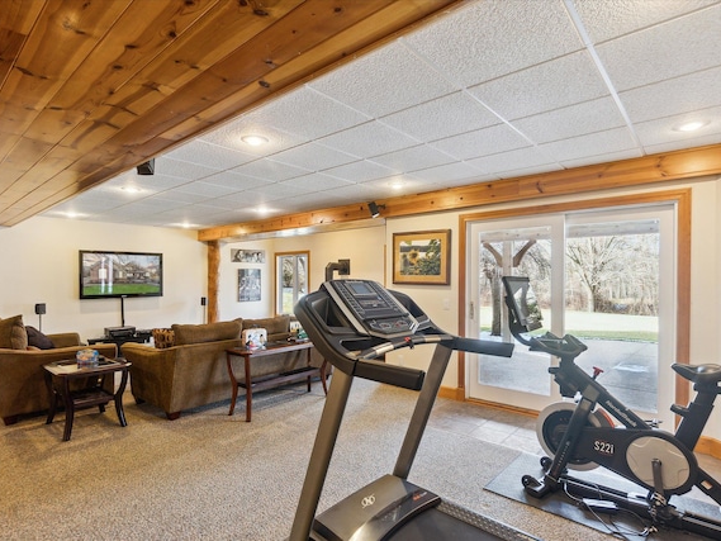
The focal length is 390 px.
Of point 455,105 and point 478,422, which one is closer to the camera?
point 455,105

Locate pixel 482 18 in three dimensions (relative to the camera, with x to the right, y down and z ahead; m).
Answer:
(0.48, -1.01, 1.56)

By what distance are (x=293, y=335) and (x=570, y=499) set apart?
3.42 m

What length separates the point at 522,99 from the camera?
227 cm

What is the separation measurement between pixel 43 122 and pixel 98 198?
134 inches

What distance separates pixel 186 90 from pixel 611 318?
4.23m

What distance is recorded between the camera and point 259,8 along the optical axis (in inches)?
45.6

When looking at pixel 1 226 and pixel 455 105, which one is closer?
pixel 455 105

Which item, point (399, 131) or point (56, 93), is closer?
point (56, 93)

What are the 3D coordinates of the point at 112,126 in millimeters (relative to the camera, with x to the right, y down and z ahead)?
(-1328, -772, 2060)

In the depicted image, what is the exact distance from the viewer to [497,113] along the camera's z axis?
2.46 metres

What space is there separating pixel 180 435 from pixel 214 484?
102 centimetres

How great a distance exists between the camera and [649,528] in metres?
2.20

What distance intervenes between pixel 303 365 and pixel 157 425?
5.81 feet

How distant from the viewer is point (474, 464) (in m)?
3.01

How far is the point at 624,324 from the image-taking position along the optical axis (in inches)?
154

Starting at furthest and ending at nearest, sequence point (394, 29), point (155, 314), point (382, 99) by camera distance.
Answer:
point (155, 314), point (382, 99), point (394, 29)

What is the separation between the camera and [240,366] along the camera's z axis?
430 cm

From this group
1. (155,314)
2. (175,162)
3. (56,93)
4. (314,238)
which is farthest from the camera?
(314,238)

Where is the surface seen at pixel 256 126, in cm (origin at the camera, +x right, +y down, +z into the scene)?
(-71, -99, 266)

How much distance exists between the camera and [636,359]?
3.86 m

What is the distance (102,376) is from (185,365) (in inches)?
44.1

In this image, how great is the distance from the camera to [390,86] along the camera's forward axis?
6.94ft
